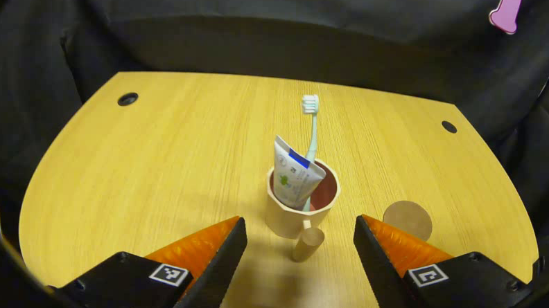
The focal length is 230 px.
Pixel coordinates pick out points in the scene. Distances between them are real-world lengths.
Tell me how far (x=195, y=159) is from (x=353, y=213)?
10.03 inches

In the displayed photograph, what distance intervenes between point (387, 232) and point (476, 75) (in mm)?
657

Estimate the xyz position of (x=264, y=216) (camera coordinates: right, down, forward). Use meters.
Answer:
(-0.015, 0.094, 0.285)

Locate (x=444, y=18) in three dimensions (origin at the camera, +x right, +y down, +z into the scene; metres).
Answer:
(0.398, -0.365, 0.313)

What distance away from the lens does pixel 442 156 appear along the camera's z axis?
14.59 inches

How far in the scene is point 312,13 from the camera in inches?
14.76

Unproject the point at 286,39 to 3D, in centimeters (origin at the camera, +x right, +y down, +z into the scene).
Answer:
(2.0, -28.8, 43.1)

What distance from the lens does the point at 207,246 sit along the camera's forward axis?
0.113 m

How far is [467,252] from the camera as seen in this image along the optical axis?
8.69 inches

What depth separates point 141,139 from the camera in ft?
1.165

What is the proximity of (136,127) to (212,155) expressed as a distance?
182mm

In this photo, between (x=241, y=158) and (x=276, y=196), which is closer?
(x=276, y=196)

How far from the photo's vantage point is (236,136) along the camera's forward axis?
38.4cm

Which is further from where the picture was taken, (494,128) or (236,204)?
(494,128)

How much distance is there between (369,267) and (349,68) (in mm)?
496

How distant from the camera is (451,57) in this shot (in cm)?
38.5

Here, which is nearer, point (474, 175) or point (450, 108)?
point (474, 175)

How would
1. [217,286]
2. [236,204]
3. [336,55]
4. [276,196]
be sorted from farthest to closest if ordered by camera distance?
[336,55], [236,204], [276,196], [217,286]

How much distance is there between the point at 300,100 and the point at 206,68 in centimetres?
25.9

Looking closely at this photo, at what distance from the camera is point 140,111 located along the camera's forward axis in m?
0.405

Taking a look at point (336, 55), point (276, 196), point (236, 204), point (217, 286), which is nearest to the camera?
point (217, 286)

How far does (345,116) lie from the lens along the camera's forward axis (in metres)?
0.442

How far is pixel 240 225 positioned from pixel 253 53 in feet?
1.493
